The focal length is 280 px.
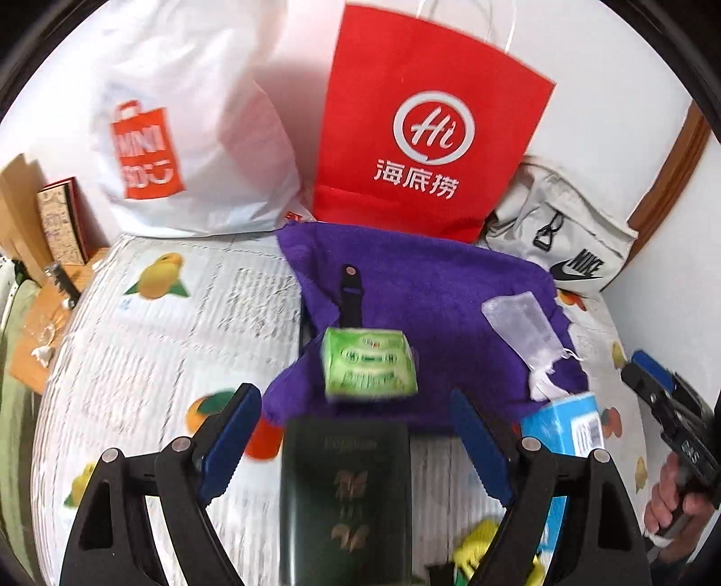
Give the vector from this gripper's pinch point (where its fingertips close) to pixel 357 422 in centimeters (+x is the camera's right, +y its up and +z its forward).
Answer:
(0.1, -3.1, 2.7)

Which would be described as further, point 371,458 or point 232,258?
point 232,258

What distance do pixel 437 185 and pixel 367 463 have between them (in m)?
0.29

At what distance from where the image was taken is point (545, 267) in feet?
1.15

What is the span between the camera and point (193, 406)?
0.626 ft

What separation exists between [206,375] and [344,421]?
0.431 feet

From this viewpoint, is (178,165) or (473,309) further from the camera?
(473,309)

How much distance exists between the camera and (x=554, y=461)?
0.06 meters

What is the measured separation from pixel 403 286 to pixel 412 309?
0.03 meters

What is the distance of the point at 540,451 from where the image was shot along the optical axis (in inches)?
2.49

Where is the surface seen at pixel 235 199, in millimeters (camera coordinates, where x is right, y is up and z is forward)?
(-122, 114, 243)

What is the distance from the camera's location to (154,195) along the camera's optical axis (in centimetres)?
19.6

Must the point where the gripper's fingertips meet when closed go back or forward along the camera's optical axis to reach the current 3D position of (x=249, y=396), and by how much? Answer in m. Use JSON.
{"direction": "back", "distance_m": 0.030}

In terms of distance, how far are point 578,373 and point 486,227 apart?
0.27 meters

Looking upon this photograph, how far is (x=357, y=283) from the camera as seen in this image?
28.9 cm

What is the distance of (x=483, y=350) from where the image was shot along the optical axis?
0.28m

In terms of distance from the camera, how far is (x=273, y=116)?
0.713 feet

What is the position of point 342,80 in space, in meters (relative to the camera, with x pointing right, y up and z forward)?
(-0.013, 0.222, 0.195)

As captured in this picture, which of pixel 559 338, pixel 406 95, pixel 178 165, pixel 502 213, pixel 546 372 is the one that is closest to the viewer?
pixel 178 165

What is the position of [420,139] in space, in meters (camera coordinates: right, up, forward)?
(0.067, 0.180, 0.242)

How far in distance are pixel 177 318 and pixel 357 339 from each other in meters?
0.17

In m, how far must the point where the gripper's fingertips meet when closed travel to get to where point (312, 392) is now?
0.07

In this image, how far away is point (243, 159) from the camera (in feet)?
0.68

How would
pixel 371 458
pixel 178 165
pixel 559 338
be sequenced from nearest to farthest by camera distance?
pixel 371 458 < pixel 178 165 < pixel 559 338

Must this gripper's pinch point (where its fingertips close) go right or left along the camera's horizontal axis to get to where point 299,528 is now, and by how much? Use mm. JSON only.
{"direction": "left", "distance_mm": 30}

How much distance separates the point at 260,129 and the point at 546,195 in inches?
14.28

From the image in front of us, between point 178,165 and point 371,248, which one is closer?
point 178,165
